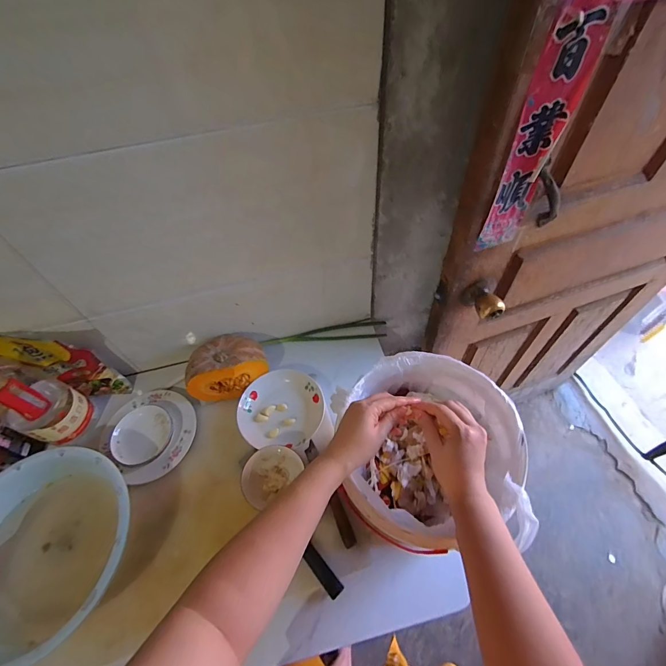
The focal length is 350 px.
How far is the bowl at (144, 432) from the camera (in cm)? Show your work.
Edges: (110, 435), (171, 435)
True size ≈ 12.7 cm
Apparent size = 171 - 110 = 61 px
Distance = focal length × true size / apparent size = 350 × 12.7 / 61 = 72.9 cm
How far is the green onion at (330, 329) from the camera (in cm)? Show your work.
Edges: (259, 344), (386, 333)
True size ≈ 33.2 cm
Apparent size = √((386 - 259)² + (344 - 333)²) = 127 px
Distance = focal length × true size / apparent size = 350 × 33.2 / 127 = 91.5 cm
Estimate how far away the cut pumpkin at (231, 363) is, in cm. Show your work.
Edges: (185, 369), (269, 369)
True size ≈ 19.4 cm
Apparent size = 269 - 185 = 84 px
Distance = focal length × true size / apparent size = 350 × 19.4 / 84 = 80.8 cm
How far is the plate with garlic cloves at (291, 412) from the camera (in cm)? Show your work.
Edges: (236, 421), (333, 421)
True size ≈ 21.6 cm
Apparent size = 333 - 236 = 97 px
Distance = focal length × true size / apparent size = 350 × 21.6 / 97 = 77.9 cm
